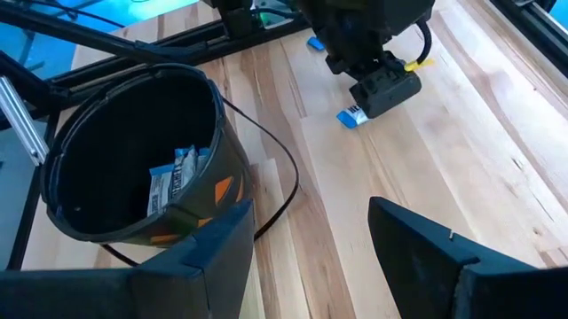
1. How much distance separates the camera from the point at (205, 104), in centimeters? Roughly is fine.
Around 31 cm.
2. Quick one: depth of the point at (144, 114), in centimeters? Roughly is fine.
Looks like 33 cm.
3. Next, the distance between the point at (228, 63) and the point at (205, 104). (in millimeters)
Estimated: 193 mm.
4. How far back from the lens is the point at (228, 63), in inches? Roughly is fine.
Around 19 in.
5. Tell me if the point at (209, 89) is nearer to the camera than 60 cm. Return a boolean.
true
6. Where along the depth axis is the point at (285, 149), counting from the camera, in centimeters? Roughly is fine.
I'd estimate 37 cm.
